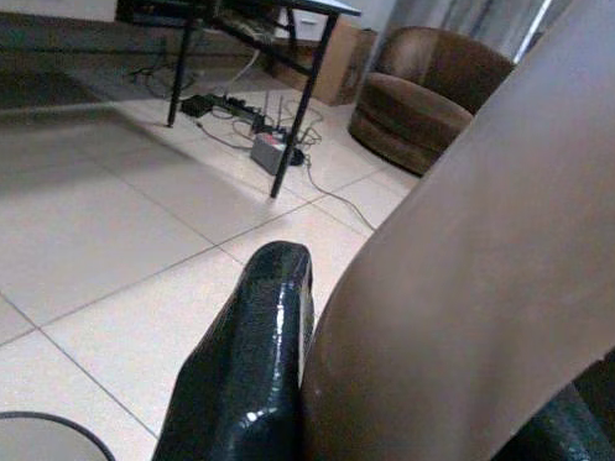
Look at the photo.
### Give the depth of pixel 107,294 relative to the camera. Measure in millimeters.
1001 mm.

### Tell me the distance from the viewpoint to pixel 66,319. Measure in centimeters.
Approximately 92.6 cm.

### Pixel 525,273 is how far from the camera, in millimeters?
Maybe 60 mm.

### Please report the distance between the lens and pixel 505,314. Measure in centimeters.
6.1 cm.

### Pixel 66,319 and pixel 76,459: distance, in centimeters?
Just about 43.2 cm.

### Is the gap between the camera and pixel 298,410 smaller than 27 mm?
Nope.

